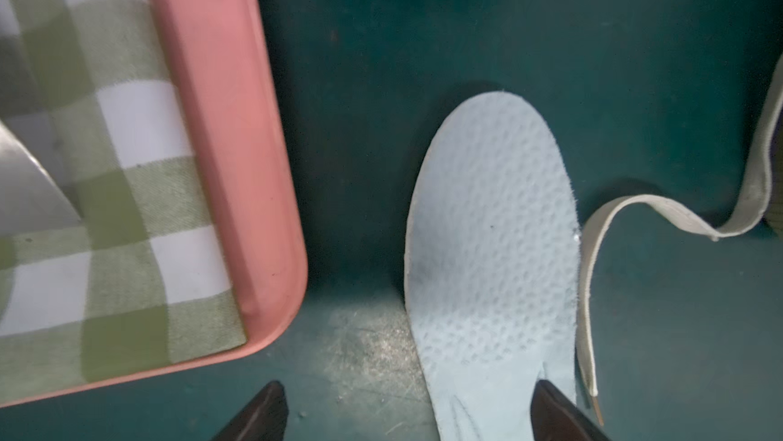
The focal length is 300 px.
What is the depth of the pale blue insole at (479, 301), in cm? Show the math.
True span ≈ 8.1 cm
Edges: (405, 300), (576, 303)
Span in the image = √((576 - 405)² + (303 - 300)²) = 171 px
Depth = focal length · true span / span in the image = 300 · 8.1 / 171 = 14.2 cm
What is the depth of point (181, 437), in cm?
13.4
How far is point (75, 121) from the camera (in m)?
0.10
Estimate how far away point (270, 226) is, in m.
0.12
